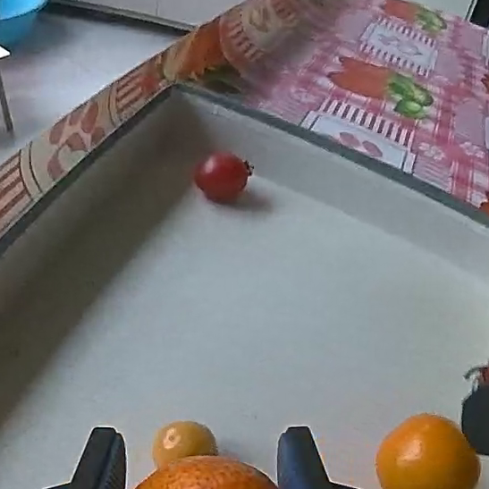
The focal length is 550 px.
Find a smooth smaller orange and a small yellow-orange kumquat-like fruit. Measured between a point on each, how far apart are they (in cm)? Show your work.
Smooth smaller orange: pixel (426, 463), depth ≈ 15.6 cm
Small yellow-orange kumquat-like fruit: pixel (184, 441), depth ≈ 15.9 cm
Difference across the image ≈ 7.5 cm
Depth difference = 15.9 - 15.6 = 0.3 cm
Total distance = √(difference across the image² + depth difference²) = √(7.5² + 0.3²) = 7.5 cm
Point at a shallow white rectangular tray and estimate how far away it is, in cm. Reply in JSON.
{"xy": [421, 204], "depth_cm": 25.4}
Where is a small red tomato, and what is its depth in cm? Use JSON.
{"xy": [223, 177], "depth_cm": 25.1}
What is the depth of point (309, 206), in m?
0.27
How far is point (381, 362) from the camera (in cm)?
21.6
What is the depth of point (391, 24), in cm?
51.2
